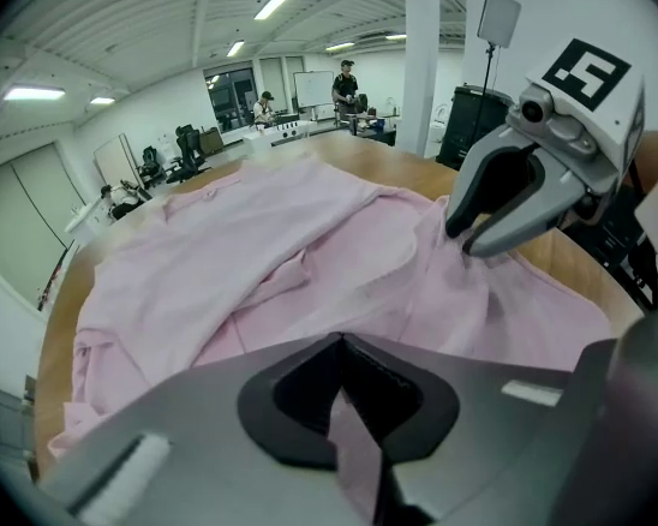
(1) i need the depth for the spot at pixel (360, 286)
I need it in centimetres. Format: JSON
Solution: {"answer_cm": 15.7}
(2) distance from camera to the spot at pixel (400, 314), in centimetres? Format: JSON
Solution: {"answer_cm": 13.0}
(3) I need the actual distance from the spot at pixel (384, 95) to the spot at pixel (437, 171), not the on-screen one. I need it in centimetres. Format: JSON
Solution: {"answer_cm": 624.6}
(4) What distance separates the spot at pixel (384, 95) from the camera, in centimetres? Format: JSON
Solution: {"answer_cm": 400.5}
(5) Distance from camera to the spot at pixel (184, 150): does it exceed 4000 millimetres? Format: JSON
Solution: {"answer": false}
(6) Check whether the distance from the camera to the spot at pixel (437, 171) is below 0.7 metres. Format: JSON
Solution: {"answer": true}
